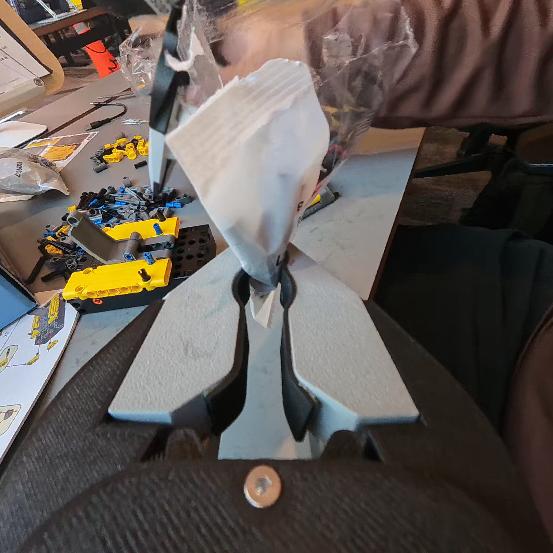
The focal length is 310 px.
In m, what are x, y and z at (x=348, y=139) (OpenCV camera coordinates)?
(0.024, -0.047, 0.105)

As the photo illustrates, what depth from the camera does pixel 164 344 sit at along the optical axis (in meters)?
0.079

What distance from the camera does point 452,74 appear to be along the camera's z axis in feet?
0.743

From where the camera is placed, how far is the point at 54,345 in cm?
21.6

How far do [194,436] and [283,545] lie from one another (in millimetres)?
24

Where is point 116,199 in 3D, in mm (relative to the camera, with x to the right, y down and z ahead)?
(-176, -85, 330)

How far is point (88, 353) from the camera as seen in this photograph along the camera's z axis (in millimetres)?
211

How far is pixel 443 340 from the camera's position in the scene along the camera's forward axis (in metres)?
0.285

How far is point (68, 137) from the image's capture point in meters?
0.495

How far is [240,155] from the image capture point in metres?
0.077

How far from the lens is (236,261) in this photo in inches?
4.39

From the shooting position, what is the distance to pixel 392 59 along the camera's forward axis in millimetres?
97

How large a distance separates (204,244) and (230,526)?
204 mm

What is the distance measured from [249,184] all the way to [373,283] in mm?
162

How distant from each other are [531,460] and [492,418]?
4.8 centimetres

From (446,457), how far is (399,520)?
1.8 cm

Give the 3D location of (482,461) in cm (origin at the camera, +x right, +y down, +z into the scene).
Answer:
(3.7, 3.4, 5.9)
